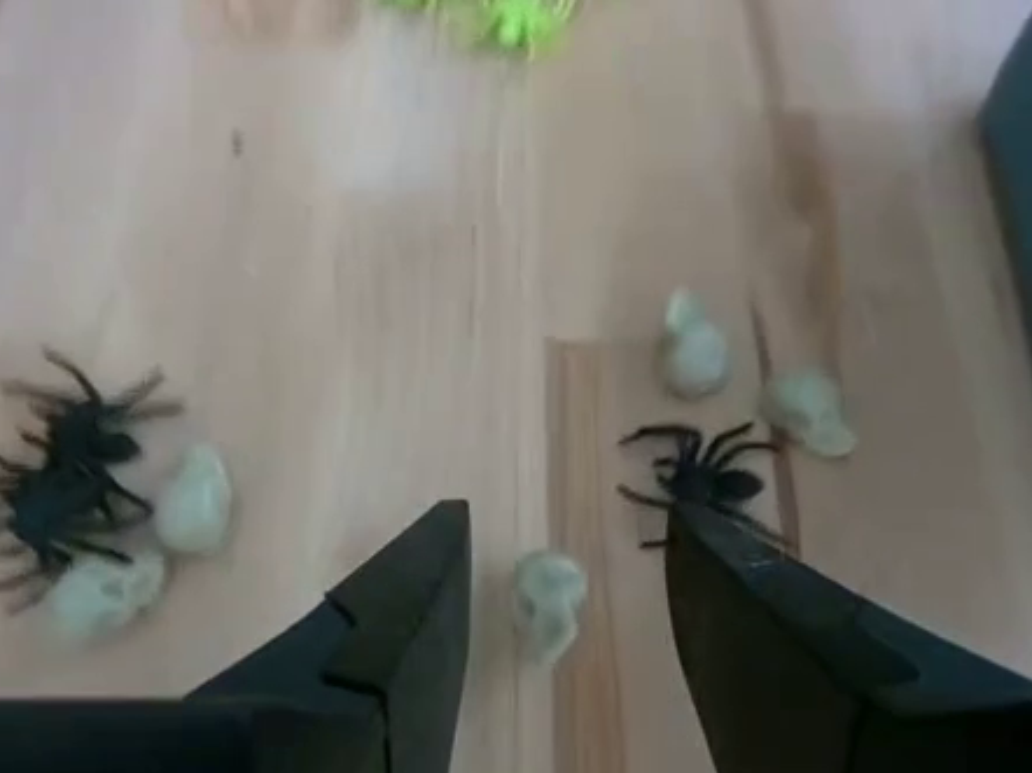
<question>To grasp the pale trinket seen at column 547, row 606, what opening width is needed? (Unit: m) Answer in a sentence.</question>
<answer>The width of the pale trinket seen at column 547, row 606 is 0.011 m.</answer>
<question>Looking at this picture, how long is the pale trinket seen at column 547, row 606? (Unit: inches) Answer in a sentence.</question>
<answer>The object referred to as the pale trinket seen at column 547, row 606 is roughly 0.8 in long.</answer>
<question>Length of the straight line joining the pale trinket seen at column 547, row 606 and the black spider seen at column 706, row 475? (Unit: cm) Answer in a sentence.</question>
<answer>distance from the pale trinket seen at column 547, row 606 to the black spider seen at column 706, row 475 is roughly 3.8 cm</answer>
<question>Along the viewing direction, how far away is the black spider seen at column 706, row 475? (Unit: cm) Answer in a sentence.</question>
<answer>The z-distance from the camera to the black spider seen at column 706, row 475 is 14.1 cm.</answer>
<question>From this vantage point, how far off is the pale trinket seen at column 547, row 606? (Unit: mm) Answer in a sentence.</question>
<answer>From where the picture was taken, the pale trinket seen at column 547, row 606 is about 131 mm away.</answer>
